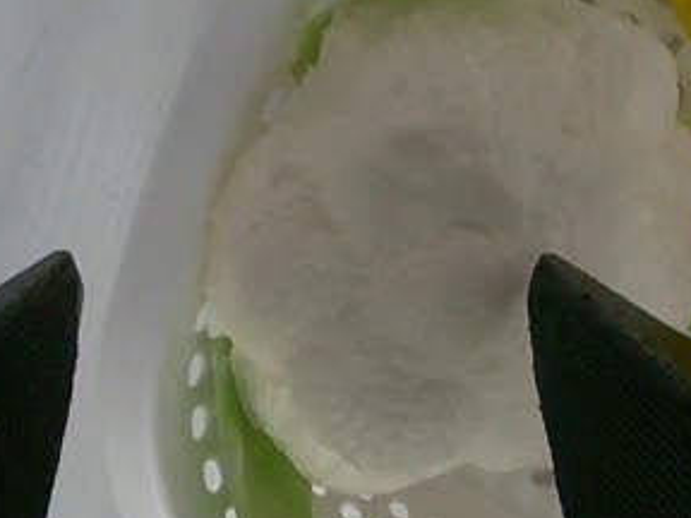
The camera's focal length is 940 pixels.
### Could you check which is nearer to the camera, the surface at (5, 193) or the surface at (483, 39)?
The surface at (483, 39)

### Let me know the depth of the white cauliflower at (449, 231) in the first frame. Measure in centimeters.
16 centimeters

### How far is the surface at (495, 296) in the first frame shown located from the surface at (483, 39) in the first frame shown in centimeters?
4 centimeters

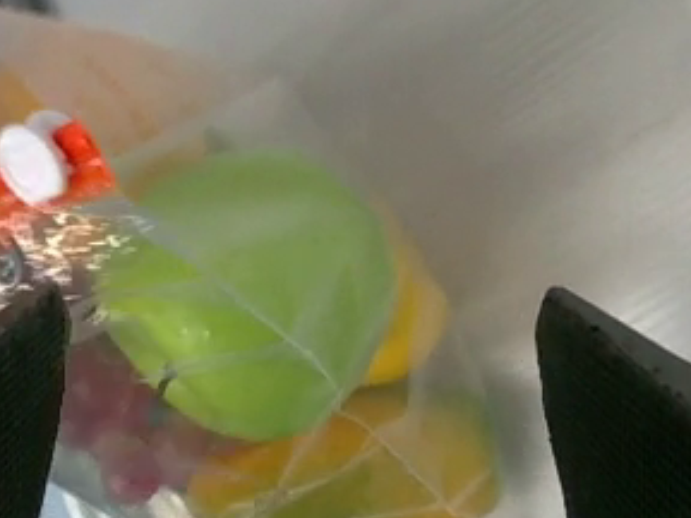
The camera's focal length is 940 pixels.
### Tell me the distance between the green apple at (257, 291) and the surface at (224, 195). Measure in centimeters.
3 centimeters

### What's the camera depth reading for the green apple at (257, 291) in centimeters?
24 centimeters

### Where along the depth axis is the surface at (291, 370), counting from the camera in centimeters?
25 centimeters

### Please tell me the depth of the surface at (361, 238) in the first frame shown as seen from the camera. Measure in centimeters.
16 centimeters

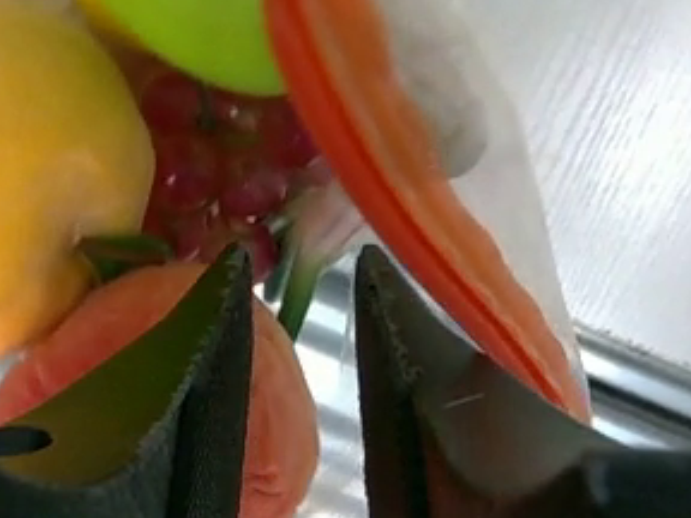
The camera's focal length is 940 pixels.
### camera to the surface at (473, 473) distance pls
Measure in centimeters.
8 centimeters

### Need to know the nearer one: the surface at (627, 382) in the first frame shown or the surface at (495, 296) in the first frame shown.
The surface at (627, 382) in the first frame shown

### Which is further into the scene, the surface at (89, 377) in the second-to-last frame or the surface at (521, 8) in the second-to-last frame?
The surface at (521, 8) in the second-to-last frame

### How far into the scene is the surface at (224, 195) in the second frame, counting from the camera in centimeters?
24 centimeters

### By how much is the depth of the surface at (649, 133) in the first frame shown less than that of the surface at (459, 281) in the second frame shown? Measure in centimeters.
20 centimeters

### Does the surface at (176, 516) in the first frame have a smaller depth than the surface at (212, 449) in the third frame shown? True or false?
False

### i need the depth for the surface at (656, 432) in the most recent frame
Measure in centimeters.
35 centimeters

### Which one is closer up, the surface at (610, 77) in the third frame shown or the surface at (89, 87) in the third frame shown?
The surface at (89, 87) in the third frame shown

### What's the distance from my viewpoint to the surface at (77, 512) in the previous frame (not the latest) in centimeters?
47 centimeters

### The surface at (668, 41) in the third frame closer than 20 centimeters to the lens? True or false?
False

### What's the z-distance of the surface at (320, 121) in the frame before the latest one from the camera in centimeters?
39 centimeters

